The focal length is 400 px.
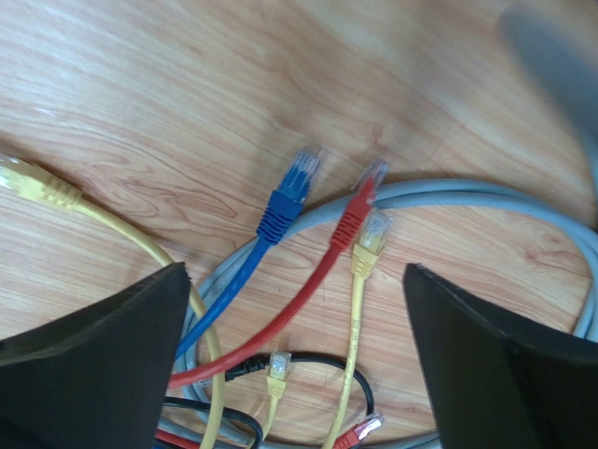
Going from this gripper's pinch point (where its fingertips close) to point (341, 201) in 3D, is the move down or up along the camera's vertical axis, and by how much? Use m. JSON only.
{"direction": "up", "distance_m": 0.028}

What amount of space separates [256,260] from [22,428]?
0.14 metres

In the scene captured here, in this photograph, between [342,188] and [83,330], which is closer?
[83,330]

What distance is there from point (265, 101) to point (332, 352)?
17.4 centimetres

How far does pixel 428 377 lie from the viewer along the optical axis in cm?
12.5

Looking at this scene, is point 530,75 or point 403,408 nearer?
point 530,75

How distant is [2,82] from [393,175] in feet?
0.54

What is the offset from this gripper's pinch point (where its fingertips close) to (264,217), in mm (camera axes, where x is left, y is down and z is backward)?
(16, -20, -35)

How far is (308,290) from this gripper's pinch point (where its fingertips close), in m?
0.05

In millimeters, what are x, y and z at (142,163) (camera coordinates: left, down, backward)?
(69, -27, -177)

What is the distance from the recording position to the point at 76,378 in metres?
0.07

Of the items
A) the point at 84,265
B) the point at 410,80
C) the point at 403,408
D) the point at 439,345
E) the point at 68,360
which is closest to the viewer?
the point at 68,360

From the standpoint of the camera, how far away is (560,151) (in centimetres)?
18.6

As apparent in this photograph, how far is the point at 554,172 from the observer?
19.2 centimetres

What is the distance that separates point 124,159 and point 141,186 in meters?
0.01

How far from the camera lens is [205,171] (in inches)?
7.14

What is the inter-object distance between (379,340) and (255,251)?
119 millimetres

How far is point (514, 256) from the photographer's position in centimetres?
22.5

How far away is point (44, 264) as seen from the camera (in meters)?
0.21

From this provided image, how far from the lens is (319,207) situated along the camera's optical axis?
19.6cm

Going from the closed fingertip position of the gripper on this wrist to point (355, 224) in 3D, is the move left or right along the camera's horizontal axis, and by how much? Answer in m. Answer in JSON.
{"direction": "right", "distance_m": 0.027}

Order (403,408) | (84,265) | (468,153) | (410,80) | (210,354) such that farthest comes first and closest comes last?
(403,408) > (210,354) > (84,265) > (468,153) > (410,80)

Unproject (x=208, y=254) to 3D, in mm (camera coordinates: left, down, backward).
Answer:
(47, 16, -210)

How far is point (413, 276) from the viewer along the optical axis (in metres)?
0.14

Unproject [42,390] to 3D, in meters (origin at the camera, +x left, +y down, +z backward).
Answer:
(0.042, 0.027, -0.065)

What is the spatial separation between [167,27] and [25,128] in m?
0.07
